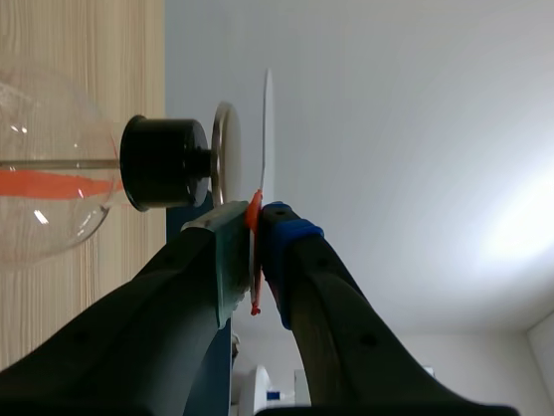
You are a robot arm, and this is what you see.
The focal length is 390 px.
Question: is the stopper at <160, 163> closer than 90mm to the camera
Answer: no

Question: The spot at <490, 122> and the metal disc at <225, 153>: which one is nearer to the camera?
Answer: the metal disc at <225, 153>

Question: Is the spot at <497, 55> at a shallower depth than the spot at <417, 338>?
Answer: yes

Question: Give me the depth of the spot at <316, 249>. I need it in millimetres.
Answer: around 97mm

Question: How much distance separates the camera from the spot at <510, 359> in millimetres?
Answer: around 2442mm

Question: Camera-wise, the spot at <204, 81> or the spot at <498, 309>, which is closer?
Answer: the spot at <204, 81>

